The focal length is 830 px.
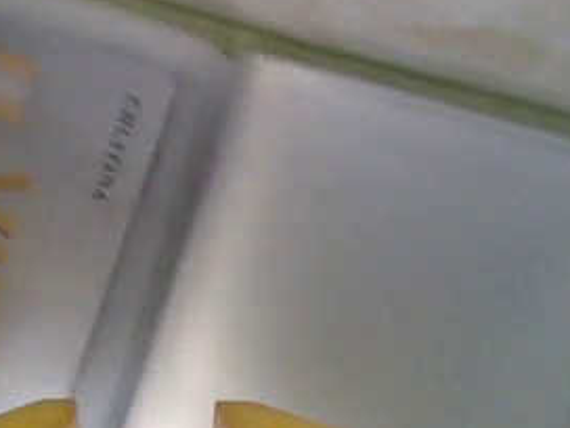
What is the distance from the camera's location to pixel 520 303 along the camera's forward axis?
0.135 metres

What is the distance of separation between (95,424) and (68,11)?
2.76 inches

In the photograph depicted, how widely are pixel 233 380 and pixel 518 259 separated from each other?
0.048 metres

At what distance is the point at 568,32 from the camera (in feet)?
0.446

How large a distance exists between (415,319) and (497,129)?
3.2 cm

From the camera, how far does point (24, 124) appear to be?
134 millimetres

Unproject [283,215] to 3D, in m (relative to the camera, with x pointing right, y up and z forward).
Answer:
(0.000, 0.000, 0.135)

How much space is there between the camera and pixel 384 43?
140mm

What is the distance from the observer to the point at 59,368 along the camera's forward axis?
139mm

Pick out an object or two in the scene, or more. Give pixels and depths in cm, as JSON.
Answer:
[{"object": "card holder", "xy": [415, 248], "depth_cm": 13.4}]

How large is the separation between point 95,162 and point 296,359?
0.046 m

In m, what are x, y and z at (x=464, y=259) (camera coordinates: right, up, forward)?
(0.027, -0.007, 0.134)

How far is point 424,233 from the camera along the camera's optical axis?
0.134m

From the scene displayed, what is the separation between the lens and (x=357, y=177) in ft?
0.439

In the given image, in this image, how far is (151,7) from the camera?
146mm
